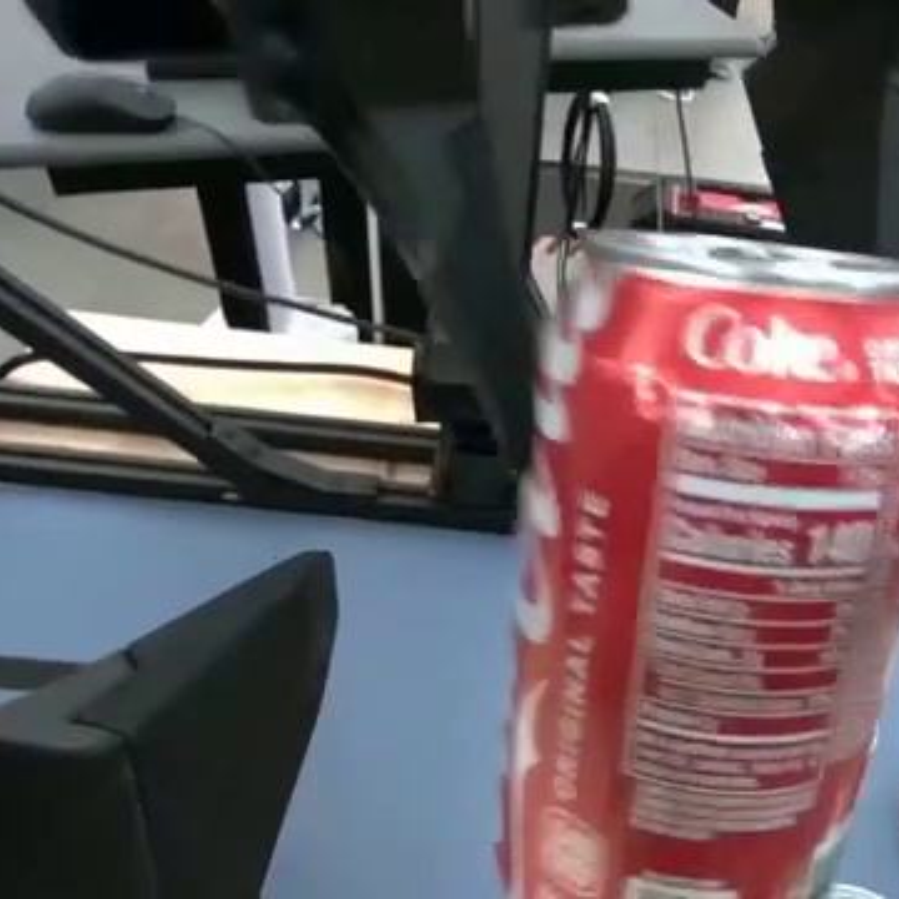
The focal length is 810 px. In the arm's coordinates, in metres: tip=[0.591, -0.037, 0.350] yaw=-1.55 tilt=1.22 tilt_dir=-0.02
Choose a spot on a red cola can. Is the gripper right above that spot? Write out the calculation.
Red cola can: pixel (742, 395)
Going straight down, the gripper lands at: (643, 594)
Offset right in the picture ≈ 0.008 m
Offset up in the picture ≈ 0.010 m
Picture right, in the arm's axes = (cos(yaw), sin(yaw)) = (cos(-1.55), sin(-1.55)) = (0.021, -1.000)
Picture up, in the arm's axes = (-sin(yaw), cos(yaw)) = (1.000, 0.021)
Move = offset right × picture right + offset up × picture up = 0.008 × (0.021, -1.000) + 0.010 × (1.000, 0.021) = (0.010, -0.008) m
New position = tip + move = (0.591, -0.037) + (0.010, -0.008) = (0.601, -0.045) m
Distance to move = √(0.010² + (-0.008)²) = 0.013 m
Lined up (within 0.02 m)? 0.013 < 0.02, so yes
